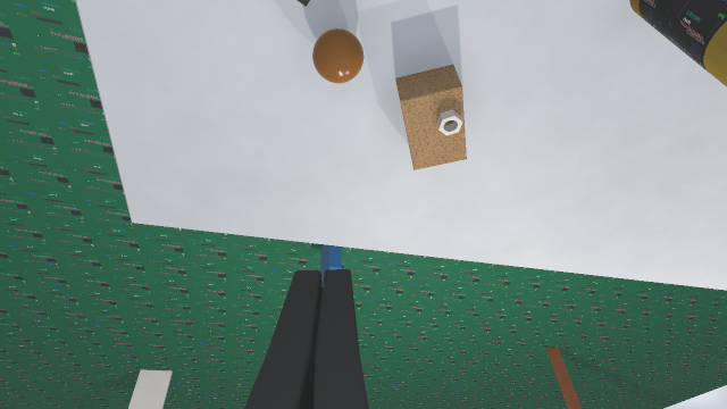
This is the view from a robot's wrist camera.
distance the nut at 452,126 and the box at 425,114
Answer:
~0.029 metres
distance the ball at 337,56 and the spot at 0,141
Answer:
~1.567 metres
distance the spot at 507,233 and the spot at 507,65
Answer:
~0.267 metres
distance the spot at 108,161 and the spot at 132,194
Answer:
~1.146 metres
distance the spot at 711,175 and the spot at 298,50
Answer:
~0.522 metres
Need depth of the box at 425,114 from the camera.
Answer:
~0.358 metres
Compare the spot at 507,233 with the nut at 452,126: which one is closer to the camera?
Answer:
The nut at 452,126
